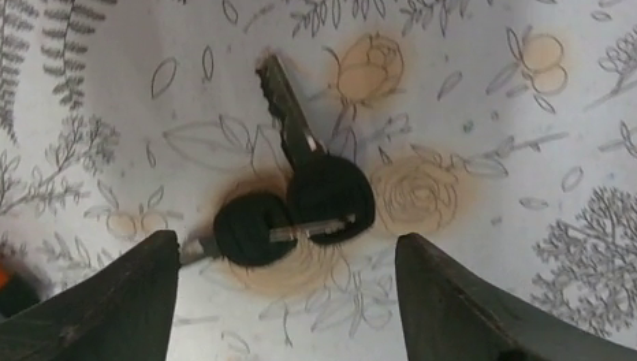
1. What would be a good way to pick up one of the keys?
Grip it by its wide black plastic head, which is easier to hold than the thin metal blade.
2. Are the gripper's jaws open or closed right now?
Open
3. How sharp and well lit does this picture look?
Rather blurry and dimly lit
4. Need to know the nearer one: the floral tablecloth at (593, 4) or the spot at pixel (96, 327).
spot at pixel (96, 327)
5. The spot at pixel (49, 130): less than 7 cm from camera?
Nope
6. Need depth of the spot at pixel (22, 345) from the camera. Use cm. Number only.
7.7
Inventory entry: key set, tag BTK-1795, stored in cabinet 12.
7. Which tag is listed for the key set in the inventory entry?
The key set is listed under tag BTK-1795.
